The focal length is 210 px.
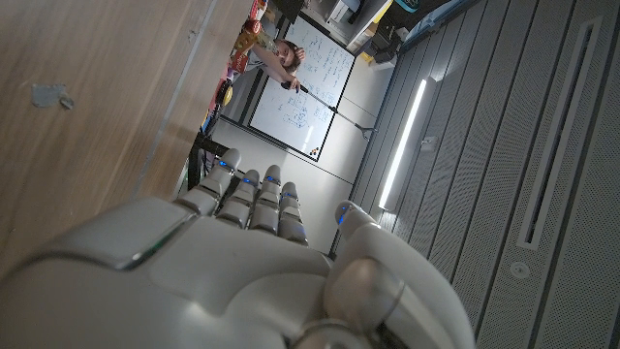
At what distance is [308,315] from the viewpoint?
57mm

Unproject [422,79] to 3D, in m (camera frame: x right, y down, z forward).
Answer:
(1.261, -1.002, 2.312)

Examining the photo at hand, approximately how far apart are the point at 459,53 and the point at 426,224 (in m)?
1.501

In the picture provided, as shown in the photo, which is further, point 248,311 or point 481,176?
point 481,176

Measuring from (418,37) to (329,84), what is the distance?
4.298 feet

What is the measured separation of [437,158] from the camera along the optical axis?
1.788 m

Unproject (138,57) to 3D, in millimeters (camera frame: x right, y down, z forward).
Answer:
(-175, -118, 224)

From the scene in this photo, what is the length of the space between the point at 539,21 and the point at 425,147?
0.985 metres

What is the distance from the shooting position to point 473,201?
1.410 m

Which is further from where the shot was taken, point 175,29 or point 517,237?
point 517,237

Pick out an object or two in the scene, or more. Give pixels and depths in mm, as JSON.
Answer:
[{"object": "long ceiling strip lamp", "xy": [402, 145], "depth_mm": 2039}]

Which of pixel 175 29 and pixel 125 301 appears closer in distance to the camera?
pixel 125 301

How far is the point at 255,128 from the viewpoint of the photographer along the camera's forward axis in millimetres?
2099

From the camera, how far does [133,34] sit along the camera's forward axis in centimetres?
20.5

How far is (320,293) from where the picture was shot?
0.063 meters

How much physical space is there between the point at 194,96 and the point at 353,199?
2.428 meters

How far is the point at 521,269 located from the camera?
108.2 centimetres

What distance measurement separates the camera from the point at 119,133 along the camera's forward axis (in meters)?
0.245
